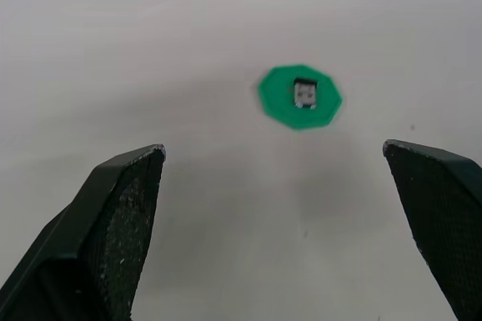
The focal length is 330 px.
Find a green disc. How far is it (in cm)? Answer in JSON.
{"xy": [278, 97], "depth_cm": 19.7}
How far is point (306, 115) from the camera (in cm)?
18.8
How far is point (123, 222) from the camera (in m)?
0.069
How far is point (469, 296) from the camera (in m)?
0.065
